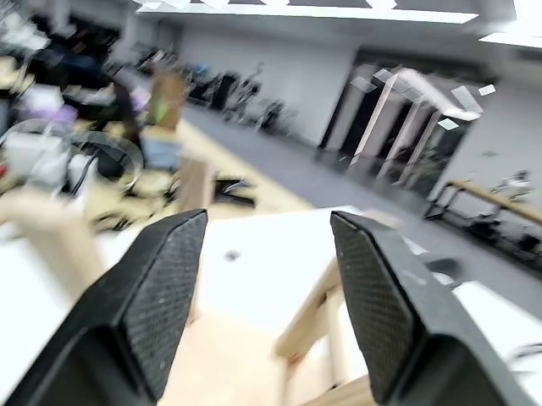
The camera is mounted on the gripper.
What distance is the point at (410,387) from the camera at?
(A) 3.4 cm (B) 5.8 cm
(B) 5.8 cm
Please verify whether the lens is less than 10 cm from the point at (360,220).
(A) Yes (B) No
(A) Yes
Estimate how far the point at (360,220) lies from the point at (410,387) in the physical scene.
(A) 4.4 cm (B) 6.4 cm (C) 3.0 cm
(A) 4.4 cm
